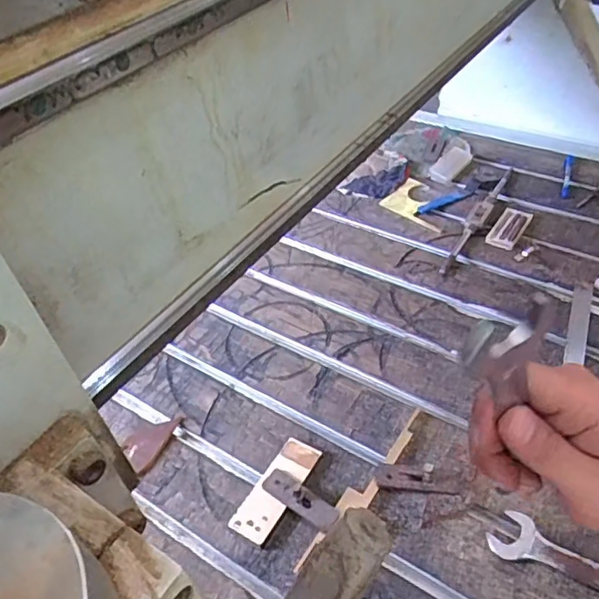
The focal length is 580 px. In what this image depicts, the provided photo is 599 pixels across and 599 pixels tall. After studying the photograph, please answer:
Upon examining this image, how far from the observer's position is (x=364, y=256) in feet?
3.271

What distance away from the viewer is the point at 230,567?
651mm

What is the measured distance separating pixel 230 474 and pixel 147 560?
53.7 centimetres

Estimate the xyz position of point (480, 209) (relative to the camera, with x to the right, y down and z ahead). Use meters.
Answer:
(0.331, -0.163, 1.036)

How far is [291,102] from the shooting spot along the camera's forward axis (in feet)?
1.692

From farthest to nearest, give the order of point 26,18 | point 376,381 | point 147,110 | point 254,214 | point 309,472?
point 376,381 > point 309,472 > point 254,214 > point 147,110 > point 26,18

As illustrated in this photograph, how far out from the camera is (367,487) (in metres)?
0.670

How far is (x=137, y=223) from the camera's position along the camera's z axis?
1.377 ft

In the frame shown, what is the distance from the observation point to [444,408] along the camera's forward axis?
759 mm

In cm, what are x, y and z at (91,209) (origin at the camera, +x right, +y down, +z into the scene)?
(-13.5, -5.8, 38.3)

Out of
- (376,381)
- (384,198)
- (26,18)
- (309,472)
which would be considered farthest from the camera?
(384,198)

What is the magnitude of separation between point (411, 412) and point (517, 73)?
28.16 inches

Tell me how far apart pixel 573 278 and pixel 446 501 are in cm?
44.7

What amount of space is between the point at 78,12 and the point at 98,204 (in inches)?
4.46

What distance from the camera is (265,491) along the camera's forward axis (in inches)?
27.10

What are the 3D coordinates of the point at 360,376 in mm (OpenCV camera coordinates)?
(87, 110, 815)

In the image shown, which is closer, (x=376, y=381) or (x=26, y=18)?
(x=26, y=18)

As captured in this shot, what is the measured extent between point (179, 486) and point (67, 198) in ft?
1.517

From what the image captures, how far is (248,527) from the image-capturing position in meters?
0.664

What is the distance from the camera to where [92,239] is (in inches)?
15.44

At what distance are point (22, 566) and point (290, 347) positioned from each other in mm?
690

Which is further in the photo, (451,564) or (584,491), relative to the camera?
(451,564)

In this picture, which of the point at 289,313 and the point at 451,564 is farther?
the point at 289,313
